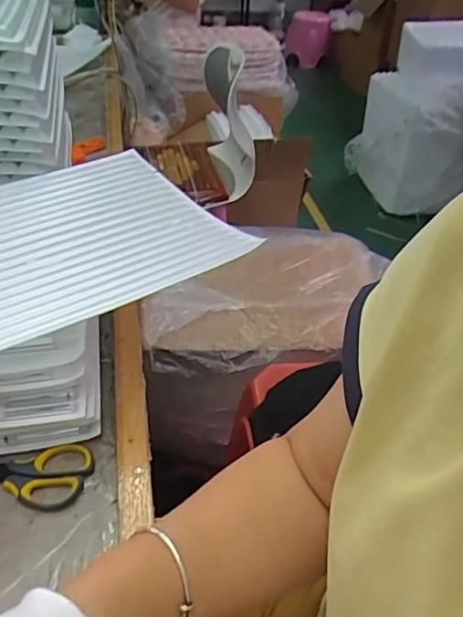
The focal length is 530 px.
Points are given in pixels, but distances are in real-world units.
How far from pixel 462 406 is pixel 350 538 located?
9.6cm

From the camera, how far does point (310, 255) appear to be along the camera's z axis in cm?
116.1

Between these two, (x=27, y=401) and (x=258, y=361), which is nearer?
(x=27, y=401)

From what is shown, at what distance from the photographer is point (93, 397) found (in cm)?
48.6

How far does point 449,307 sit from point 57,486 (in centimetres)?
37.7

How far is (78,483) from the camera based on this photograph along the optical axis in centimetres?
46.3

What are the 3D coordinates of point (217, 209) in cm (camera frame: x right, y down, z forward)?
(-3.6, -25.8, 139.6)

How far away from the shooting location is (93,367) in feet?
1.554

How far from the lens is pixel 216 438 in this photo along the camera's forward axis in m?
1.074

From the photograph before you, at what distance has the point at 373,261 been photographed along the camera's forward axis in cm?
114.2

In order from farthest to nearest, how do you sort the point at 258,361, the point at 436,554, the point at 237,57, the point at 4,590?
the point at 237,57
the point at 258,361
the point at 4,590
the point at 436,554

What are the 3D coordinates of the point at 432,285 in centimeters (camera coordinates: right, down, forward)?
(8.9, -1.0, 23.8)

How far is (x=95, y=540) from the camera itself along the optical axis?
435 millimetres

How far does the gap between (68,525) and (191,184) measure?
3.634 ft

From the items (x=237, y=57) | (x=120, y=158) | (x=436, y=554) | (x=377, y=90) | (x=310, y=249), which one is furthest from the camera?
(x=377, y=90)

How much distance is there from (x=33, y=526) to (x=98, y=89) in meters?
1.223

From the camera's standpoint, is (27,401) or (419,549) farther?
(27,401)

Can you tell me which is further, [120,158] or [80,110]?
[80,110]

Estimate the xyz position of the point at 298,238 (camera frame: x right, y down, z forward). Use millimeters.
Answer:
(151, -159, 1211)

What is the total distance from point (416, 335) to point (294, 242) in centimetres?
95.7

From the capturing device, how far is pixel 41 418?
468mm

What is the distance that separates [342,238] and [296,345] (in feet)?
1.237

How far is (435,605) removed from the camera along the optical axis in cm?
21.4
